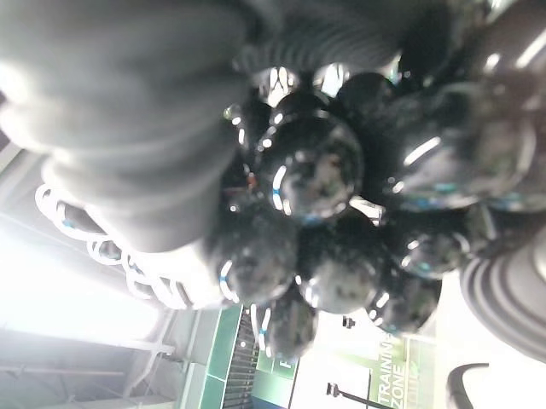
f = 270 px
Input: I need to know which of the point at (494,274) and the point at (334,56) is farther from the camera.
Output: the point at (494,274)
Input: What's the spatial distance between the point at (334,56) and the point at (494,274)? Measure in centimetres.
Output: 10.3 centimetres
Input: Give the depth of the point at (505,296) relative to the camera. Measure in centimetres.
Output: 10.7 centimetres
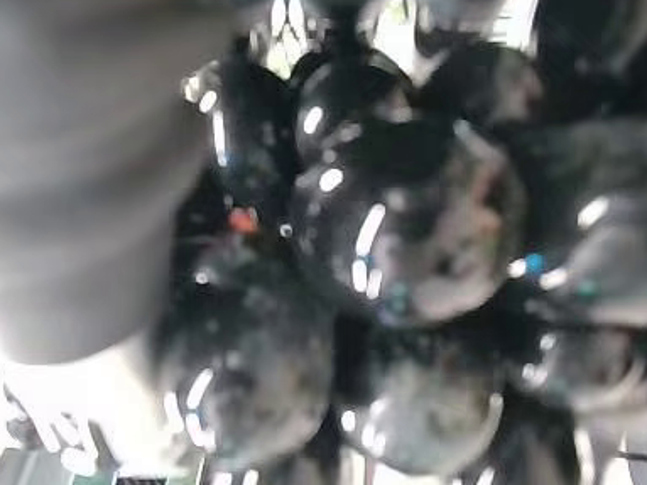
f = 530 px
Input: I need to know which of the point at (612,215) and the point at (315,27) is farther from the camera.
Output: the point at (315,27)
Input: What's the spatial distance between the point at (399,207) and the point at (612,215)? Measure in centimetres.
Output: 2.4 centimetres
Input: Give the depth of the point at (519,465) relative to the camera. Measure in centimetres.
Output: 8.6 centimetres
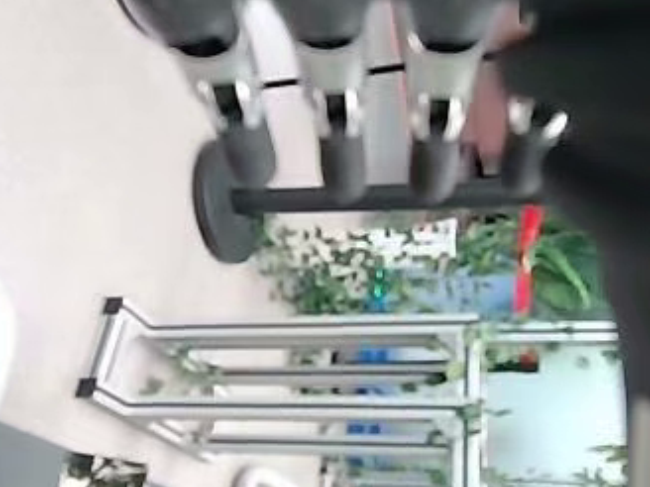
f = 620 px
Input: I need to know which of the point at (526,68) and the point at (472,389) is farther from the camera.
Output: the point at (472,389)
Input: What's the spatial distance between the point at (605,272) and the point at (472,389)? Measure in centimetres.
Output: 96.0 centimetres
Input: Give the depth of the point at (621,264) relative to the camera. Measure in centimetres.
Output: 7.2 centimetres
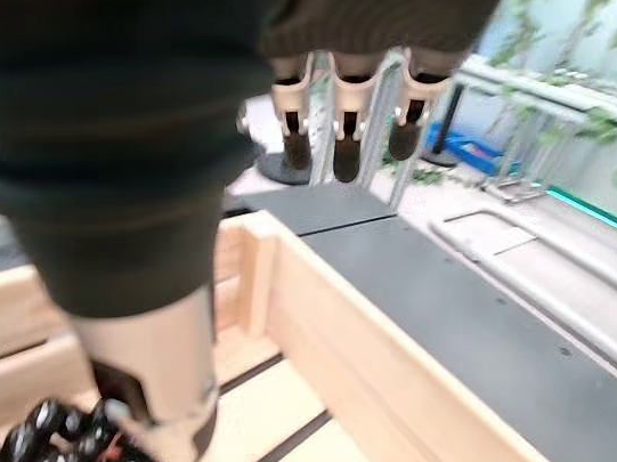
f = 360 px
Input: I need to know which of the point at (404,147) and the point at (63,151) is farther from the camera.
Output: the point at (404,147)
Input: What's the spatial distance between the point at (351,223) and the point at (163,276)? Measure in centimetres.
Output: 61.6 centimetres
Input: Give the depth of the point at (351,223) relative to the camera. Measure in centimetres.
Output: 67.1 centimetres
